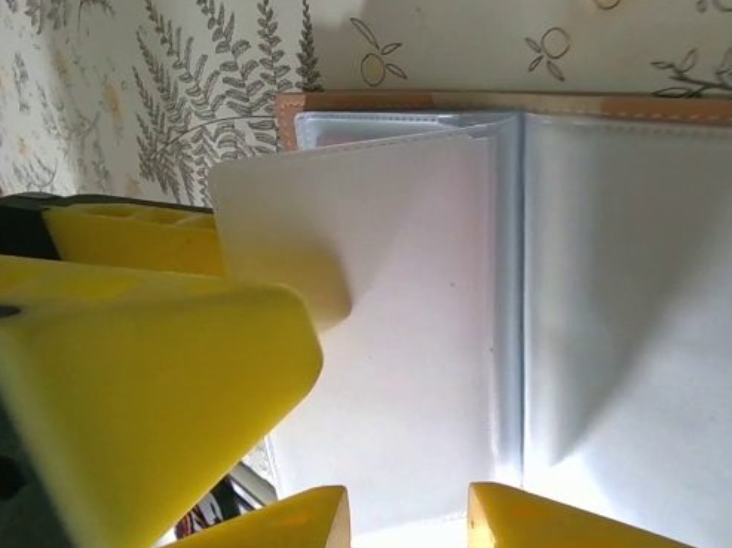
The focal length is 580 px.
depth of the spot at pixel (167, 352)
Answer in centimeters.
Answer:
I'd estimate 7.1 centimeters.
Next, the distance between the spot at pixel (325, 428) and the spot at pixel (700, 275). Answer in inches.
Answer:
They're about 3.0 inches apart.
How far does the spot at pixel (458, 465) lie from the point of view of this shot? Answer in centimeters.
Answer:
That's 13.0 centimeters.
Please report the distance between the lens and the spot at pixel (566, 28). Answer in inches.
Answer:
Somewhere near 4.2 inches.
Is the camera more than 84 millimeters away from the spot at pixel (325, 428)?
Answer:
yes
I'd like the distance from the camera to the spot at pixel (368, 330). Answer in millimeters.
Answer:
It's about 113 millimeters away.
